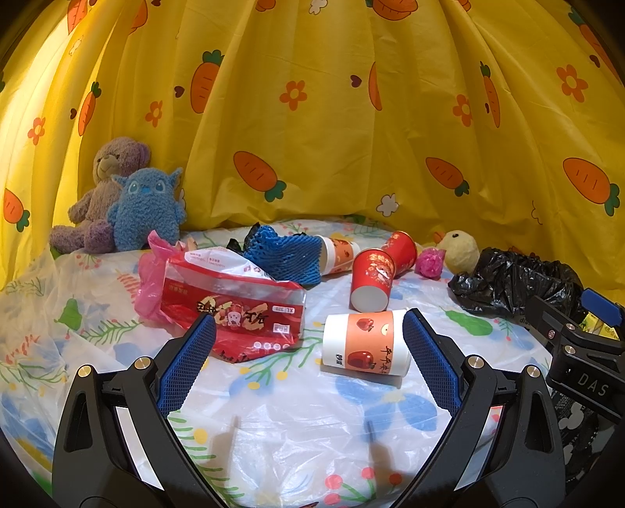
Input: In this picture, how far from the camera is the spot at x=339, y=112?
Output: approximately 47.8 cm
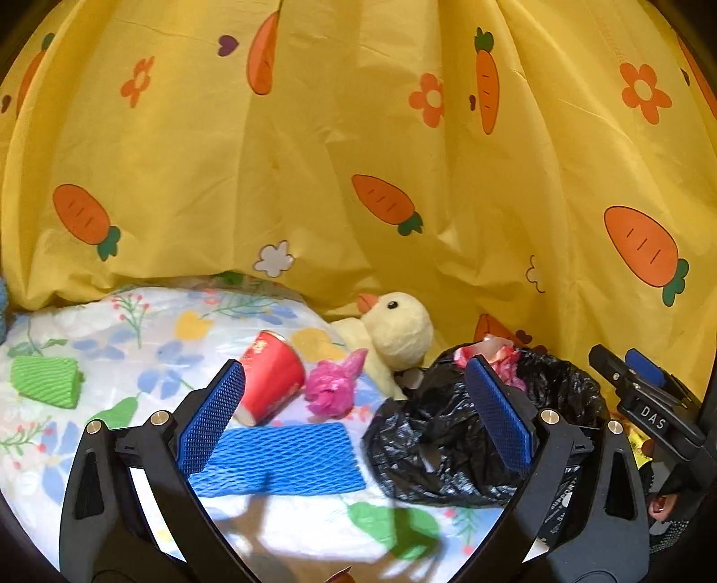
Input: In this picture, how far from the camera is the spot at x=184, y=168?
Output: approximately 27.5 cm
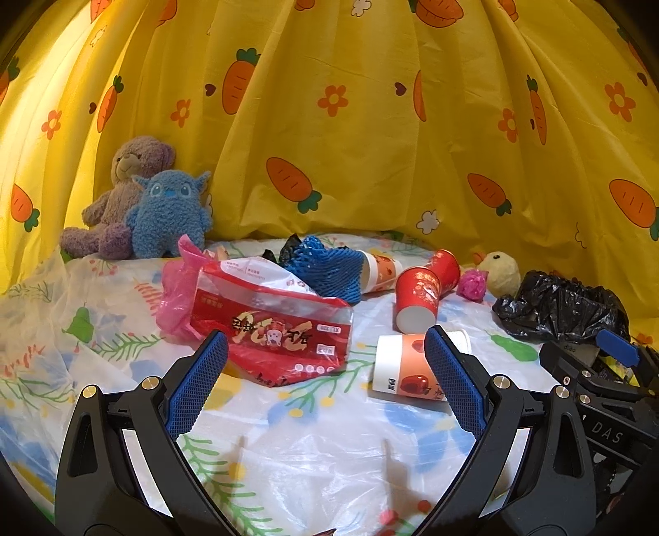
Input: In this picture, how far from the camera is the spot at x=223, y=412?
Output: approximately 16.9 cm
